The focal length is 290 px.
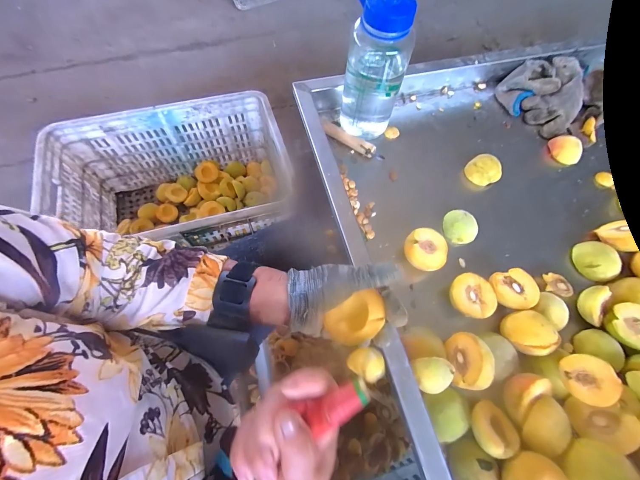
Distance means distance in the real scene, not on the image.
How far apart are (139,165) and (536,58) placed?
100.5cm

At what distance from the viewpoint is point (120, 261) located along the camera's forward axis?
10.19 inches

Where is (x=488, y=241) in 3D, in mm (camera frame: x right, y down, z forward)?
(278, 2, 472)

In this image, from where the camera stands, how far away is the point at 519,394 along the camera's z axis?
343 mm

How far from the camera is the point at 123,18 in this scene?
1308 millimetres

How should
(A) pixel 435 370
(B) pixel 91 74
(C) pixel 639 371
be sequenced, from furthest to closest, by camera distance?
1. (B) pixel 91 74
2. (C) pixel 639 371
3. (A) pixel 435 370

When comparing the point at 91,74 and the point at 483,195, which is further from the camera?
the point at 91,74

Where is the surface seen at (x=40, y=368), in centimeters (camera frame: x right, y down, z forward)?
(-16.1, 7.4, 16.5)

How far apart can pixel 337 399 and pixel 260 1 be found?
1.629 metres

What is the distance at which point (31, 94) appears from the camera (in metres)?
1.051

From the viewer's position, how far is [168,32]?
1222 millimetres

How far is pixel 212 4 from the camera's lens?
1.239m

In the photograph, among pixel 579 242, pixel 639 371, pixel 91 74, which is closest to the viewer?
pixel 639 371

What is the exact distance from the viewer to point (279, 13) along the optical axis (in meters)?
1.323

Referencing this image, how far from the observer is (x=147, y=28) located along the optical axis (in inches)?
50.33

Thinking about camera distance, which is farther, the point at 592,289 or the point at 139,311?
the point at 592,289

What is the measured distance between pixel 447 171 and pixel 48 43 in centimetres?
173.6

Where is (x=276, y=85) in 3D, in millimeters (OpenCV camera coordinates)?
(-183, -656, 1209)

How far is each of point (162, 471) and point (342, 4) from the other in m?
1.776

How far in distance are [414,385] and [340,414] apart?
163mm

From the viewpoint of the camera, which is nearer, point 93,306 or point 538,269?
point 93,306

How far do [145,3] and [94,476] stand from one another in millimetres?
1796

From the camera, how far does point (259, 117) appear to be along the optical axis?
805mm
